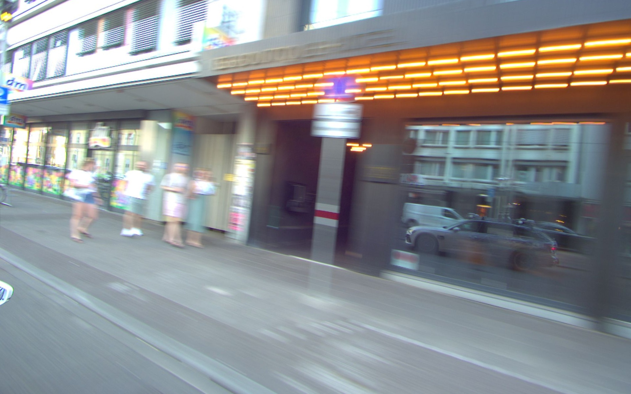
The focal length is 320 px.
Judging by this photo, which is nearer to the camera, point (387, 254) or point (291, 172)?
point (387, 254)

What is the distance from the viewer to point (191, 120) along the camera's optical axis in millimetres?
10425

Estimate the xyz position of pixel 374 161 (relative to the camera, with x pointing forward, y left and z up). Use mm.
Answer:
(6373, -1135, 836)

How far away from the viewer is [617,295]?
4.49 metres

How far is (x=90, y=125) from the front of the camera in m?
12.5

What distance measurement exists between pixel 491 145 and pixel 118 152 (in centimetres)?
1174

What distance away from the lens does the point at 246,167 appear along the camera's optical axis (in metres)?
8.20

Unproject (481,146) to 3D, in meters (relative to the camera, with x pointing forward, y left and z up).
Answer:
(5.62, -2.85, 0.98)

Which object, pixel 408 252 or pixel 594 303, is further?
pixel 408 252

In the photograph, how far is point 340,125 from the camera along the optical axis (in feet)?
15.1

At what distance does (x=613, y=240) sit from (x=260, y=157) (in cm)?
666

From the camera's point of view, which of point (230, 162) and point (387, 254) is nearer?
point (387, 254)

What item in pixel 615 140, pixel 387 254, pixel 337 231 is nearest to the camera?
pixel 615 140

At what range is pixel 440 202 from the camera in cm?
614

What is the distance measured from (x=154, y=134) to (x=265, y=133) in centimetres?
459

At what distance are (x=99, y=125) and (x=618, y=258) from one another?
582 inches

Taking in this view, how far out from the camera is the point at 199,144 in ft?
33.9

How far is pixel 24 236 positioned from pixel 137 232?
2.12 m

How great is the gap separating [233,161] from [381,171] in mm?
4993

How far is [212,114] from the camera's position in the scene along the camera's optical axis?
33.1 ft

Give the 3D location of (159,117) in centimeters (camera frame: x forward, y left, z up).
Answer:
(1017, 493, 268)

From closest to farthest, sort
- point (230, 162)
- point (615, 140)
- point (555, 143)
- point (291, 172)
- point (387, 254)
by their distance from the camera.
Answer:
point (615, 140) < point (555, 143) < point (387, 254) < point (291, 172) < point (230, 162)

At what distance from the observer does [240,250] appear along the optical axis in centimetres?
759
